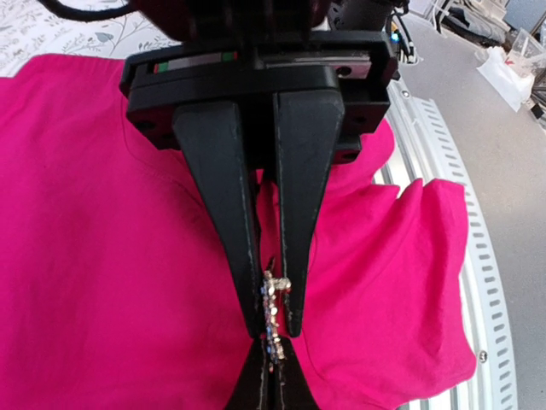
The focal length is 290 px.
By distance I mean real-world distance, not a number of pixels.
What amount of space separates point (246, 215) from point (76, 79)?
23.9cm

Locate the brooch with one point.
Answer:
(275, 297)

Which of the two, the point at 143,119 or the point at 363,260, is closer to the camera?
the point at 143,119

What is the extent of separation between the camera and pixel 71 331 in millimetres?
127

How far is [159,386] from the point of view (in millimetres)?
125

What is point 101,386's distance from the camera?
117mm

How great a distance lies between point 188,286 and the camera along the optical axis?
15.5cm

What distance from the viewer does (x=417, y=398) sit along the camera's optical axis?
0.14 metres

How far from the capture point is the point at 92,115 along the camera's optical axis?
7.64 inches

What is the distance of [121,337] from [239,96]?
0.452 feet

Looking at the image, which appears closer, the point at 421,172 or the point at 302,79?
the point at 302,79

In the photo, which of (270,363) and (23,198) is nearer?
(270,363)

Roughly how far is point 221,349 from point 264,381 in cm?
8.4

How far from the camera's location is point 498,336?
17.6cm

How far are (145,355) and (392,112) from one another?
0.971 ft

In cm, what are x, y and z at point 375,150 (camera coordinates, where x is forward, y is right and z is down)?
(18.7, 7.1, -3.4)

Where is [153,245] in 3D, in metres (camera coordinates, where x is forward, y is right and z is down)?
(0.161, -0.069, 0.026)

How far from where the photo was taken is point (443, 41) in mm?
440
